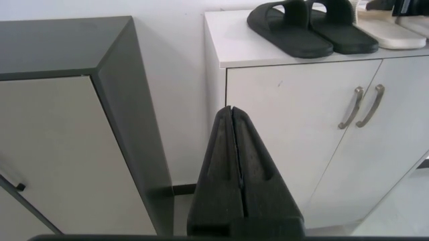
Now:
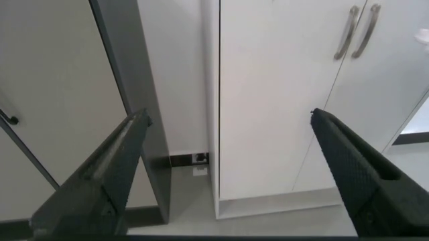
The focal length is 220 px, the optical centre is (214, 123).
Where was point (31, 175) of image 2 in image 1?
[38, 226]
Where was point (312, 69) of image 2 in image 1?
[316, 136]
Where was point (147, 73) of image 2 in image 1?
[150, 120]
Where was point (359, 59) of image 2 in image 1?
[363, 128]
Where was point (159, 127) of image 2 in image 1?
[162, 165]
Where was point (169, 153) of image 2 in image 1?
[172, 183]
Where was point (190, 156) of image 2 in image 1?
[194, 185]
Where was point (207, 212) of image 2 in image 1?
out of view
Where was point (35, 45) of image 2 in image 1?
[40, 129]
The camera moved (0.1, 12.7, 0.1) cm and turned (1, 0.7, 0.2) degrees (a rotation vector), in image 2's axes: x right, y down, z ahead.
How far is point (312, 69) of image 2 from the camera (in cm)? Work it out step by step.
Match in image 1: (316, 136)
Lens distortion: small
Without the rotation = (316, 136) rotated by (-1, -0.7, -0.2) degrees = (313, 139)
Disparity in y = 139 − 69 = 70 px
Pixels from centre = 139 − 123 = 16 px
Depth = (focal length × move down − pixels from centre × move ahead) / disparity = (220 × 12.7 − 16 × 0.1) / 70 = (2794 − 1.6) / 70 = 2792.4 / 70 = 39.9 cm
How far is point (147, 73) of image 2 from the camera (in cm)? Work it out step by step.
Match in image 1: (150, 120)
Lens distortion: small
Without the rotation = (150, 120) rotated by (-1, -0.7, -0.2) degrees = (147, 124)
Disparity in y = 124 − 73 = 51 px
Pixels from centre = 124 − 123 = 1 px
Depth = (focal length × move down − pixels from centre × move ahead) / disparity = (220 × 12.7 − 1 × 0.1) / 51 = (2794 − 0.1) / 51 = 2793.9 / 51 = 54.8 cm
